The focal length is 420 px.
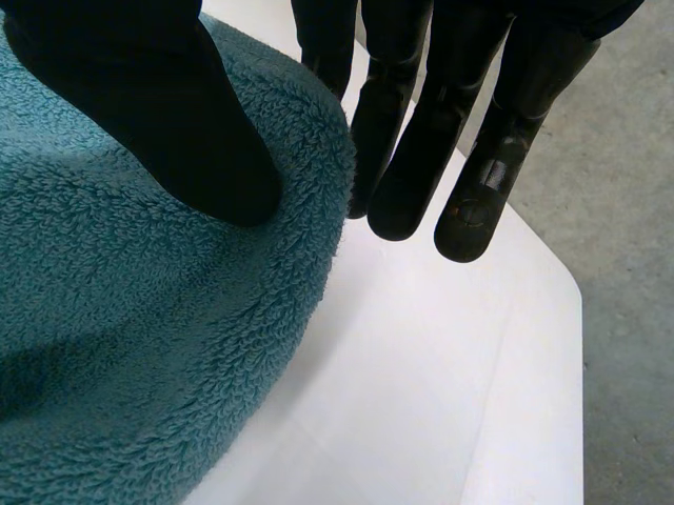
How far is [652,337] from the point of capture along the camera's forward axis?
0.652 m

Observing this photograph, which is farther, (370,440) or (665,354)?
(665,354)

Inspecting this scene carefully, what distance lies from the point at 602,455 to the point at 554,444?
564 mm

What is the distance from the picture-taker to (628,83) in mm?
530

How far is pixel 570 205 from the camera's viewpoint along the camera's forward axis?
24.63 inches

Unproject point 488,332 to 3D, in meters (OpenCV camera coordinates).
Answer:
(0.151, 0.082, 0.405)

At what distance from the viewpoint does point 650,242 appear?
597 millimetres

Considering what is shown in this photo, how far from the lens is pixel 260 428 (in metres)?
0.219

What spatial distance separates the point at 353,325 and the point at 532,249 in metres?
0.424

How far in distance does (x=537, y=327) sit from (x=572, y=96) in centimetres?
32.6

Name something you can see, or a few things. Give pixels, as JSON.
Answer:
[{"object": "towel", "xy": [127, 348]}]

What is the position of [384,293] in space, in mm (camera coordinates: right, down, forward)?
(42, 36, 341)

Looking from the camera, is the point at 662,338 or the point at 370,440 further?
the point at 662,338

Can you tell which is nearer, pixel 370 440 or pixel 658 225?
pixel 370 440

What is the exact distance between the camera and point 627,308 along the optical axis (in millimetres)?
652

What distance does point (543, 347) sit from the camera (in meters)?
0.463

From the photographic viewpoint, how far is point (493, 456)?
316mm
